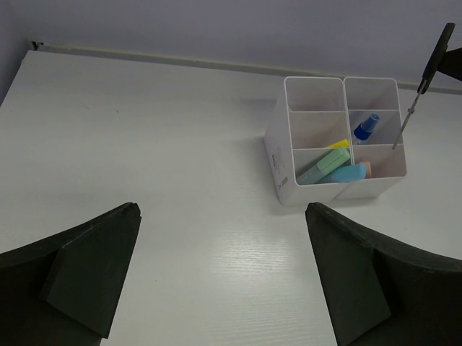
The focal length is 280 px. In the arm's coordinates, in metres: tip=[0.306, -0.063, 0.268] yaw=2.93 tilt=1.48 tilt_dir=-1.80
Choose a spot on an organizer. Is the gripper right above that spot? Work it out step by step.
Organizer: at (339, 104)
Where the gripper would land: (196, 298)
Gap right in the image ≈ 0.193 m
Gap up in the image ≈ 0.261 m
Image right, in the arm's axes = (cos(yaw), sin(yaw)) = (cos(2.93), sin(2.93)) = (-0.978, 0.210)
Image up, in the arm's axes = (-sin(yaw), cos(yaw)) = (-0.210, -0.978)
Move = gap right × image right + gap up × image up = 0.193 × (-0.978, 0.210) + 0.261 × (-0.210, -0.978) = (-0.244, -0.215) m
New position = tip + move = (0.306, -0.063) + (-0.244, -0.215) = (0.062, -0.278) m
Length of the move = √((-0.244)² + (-0.215)²) = 0.325 m
Lined up (within 0.02 m)? 0.325 ≥ 0.02, so no
